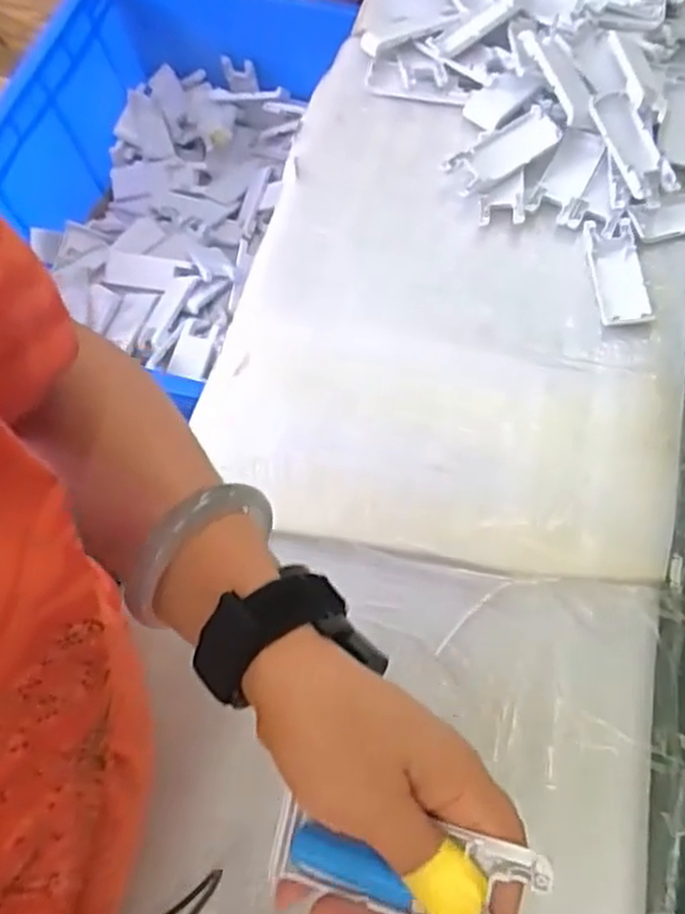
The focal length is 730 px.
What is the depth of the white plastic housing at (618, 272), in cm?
60.6
